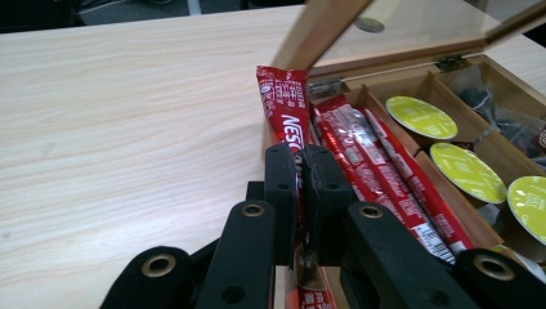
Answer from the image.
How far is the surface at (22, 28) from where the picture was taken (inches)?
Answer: The surface at (22, 28) sits about 50.3 in away.
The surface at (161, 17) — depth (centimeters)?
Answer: Its depth is about 164.3 cm.
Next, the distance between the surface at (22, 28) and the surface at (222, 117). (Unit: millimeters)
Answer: About 1567 mm apart.
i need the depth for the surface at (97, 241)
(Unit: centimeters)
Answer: That's 20.7 cm.
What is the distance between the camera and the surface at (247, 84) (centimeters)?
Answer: Close to 33.0 cm.
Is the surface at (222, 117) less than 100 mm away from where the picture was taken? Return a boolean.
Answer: False
